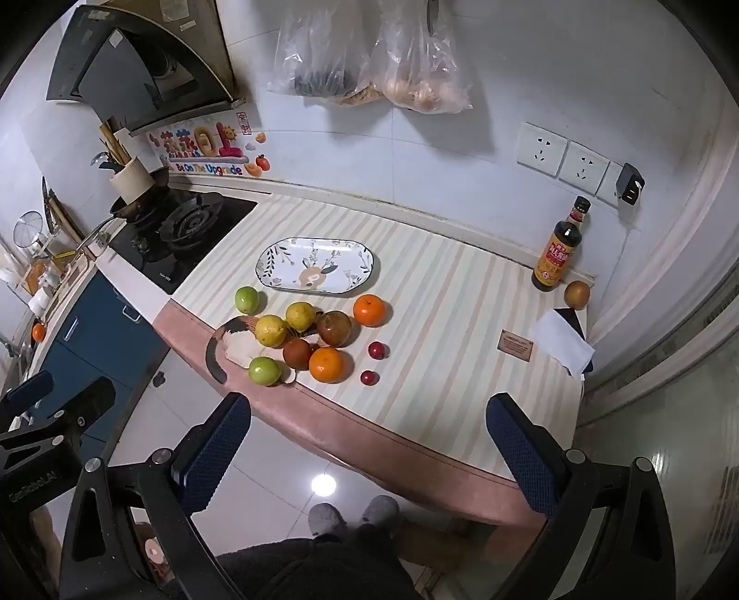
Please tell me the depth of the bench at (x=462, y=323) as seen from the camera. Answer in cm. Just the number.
54.1

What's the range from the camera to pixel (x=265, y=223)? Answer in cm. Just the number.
75.4

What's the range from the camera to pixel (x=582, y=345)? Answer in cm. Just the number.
47.1

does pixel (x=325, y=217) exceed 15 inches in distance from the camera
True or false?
true

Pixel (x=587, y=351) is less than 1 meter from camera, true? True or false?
true

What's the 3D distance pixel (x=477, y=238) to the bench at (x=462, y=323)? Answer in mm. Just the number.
231

